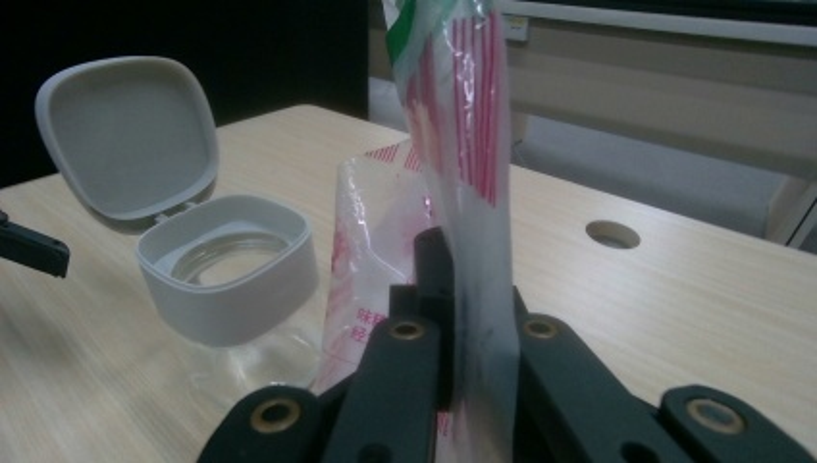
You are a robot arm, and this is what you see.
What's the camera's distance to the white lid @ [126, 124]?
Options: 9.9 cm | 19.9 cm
19.9 cm
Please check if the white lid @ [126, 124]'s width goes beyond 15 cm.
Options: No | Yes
No
